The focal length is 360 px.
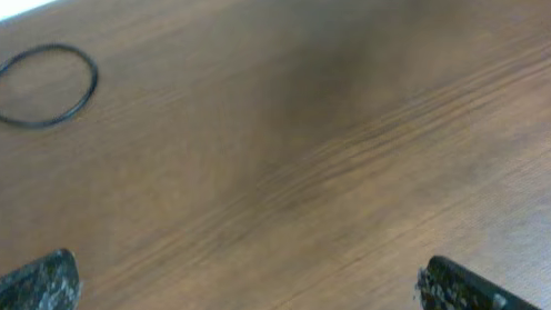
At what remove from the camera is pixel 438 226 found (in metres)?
0.314

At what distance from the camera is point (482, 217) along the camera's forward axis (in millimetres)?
316

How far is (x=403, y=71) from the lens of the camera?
39.6 centimetres

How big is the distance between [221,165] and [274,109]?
82mm

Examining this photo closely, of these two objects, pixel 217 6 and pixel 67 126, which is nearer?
pixel 67 126

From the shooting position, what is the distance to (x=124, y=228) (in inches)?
12.56

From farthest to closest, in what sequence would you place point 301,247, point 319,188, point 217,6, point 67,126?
point 217,6
point 67,126
point 319,188
point 301,247

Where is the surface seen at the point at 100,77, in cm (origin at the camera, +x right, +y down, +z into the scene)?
(-20.4, -9.0, 40.6)

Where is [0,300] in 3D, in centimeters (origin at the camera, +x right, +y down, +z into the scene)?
(-5.1, 2.7, 6.5)

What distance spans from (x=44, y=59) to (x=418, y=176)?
444mm

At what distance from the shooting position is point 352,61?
1.327 ft

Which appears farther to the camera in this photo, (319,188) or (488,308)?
(319,188)

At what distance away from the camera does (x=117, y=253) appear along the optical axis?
0.308 meters

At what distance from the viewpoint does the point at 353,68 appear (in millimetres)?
400

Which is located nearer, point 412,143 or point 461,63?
point 412,143

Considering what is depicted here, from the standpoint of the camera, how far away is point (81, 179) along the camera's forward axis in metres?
0.344

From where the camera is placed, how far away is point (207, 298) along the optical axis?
290 mm

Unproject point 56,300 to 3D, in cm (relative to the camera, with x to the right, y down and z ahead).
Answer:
(-5.2, 3.4, 8.3)

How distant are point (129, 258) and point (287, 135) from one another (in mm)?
184

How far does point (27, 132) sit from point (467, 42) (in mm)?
496

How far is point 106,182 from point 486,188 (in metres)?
0.351

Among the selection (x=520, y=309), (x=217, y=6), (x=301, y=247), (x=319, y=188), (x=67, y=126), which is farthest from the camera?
(x=217, y=6)
